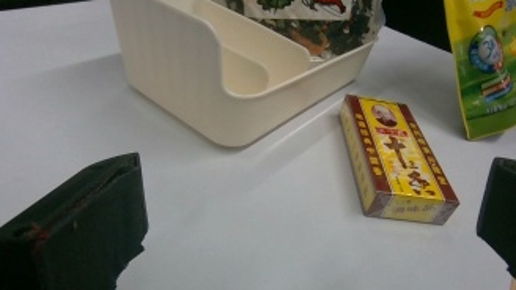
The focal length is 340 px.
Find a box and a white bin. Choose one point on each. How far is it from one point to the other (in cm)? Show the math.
Box: pixel (406, 191), depth ≈ 21.7 cm
White bin: pixel (254, 89), depth ≈ 23.6 cm
Offset in the image plane ≈ 12.0 cm
Depth offset = 23.6 − 21.7 = 1.9 cm
Straight-line distance = √(offset in the image plane² + depth offset²) = √(12.0² + 1.9²) = 12.1 cm
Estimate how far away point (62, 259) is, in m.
0.060
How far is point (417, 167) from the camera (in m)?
0.238
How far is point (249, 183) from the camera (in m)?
0.229
